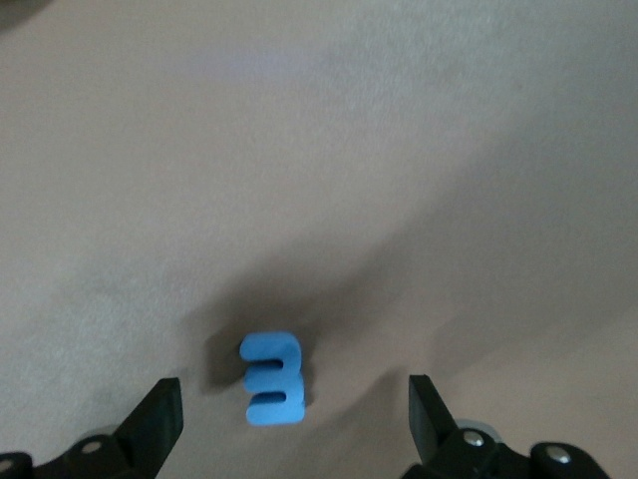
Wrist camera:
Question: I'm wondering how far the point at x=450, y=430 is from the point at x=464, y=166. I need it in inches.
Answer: 3.8 in

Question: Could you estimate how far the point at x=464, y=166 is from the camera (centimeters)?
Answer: 15.3 cm

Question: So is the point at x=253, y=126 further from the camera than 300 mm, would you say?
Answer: nope

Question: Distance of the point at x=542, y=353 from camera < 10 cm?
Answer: nope

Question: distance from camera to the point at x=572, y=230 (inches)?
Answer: 6.2 in

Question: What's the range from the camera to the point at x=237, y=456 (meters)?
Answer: 0.166 m

